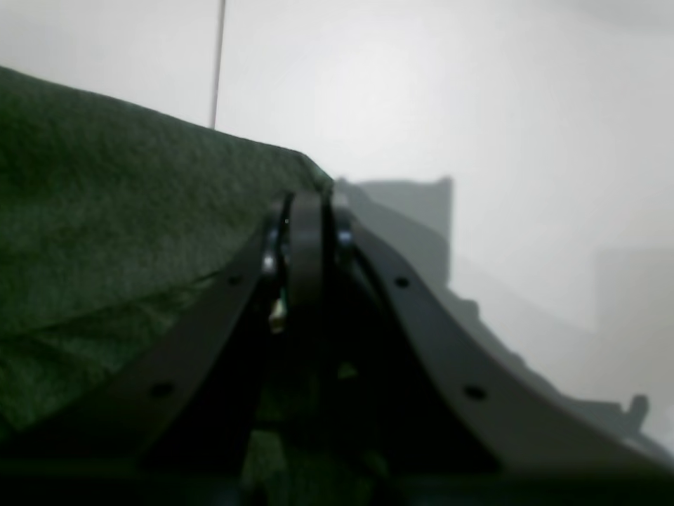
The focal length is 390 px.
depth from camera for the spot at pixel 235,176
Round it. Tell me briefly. In camera coordinates, the spot at pixel 235,176 has a depth of 4 in.
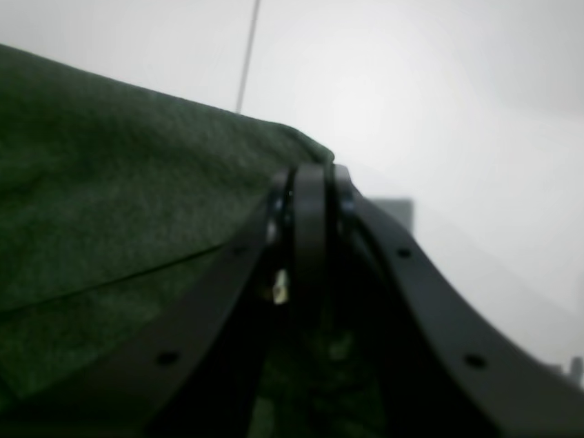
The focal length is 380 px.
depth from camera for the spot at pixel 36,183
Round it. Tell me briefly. In camera coordinates, the spot at pixel 36,183 has a depth of 6 in.
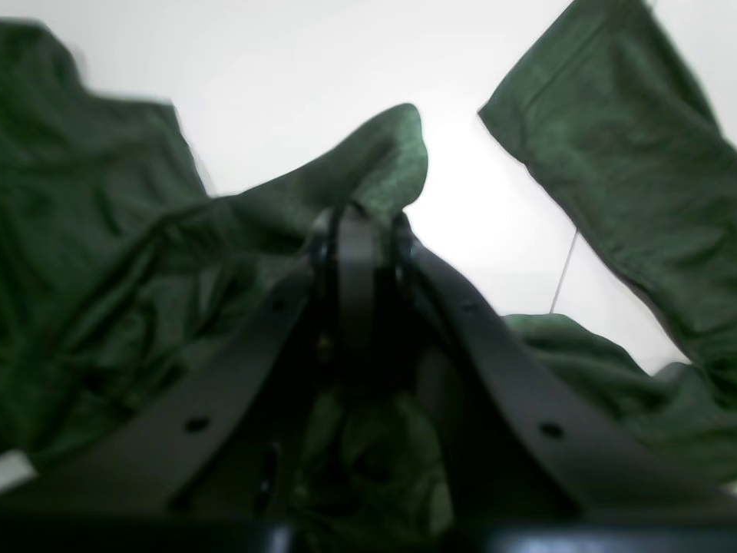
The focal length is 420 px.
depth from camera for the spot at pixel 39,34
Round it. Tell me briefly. In camera coordinates, the spot at pixel 39,34 has a depth of 10 in.
